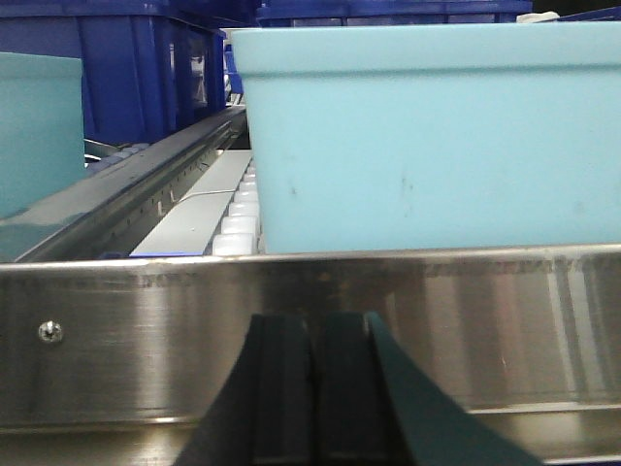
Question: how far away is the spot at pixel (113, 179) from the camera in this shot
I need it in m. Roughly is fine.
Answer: 0.34

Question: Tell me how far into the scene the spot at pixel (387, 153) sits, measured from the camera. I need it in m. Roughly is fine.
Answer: 0.21

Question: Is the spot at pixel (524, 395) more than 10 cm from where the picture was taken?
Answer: yes

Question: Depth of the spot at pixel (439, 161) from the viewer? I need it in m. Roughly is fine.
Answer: 0.21

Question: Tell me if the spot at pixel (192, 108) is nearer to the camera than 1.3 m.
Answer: yes

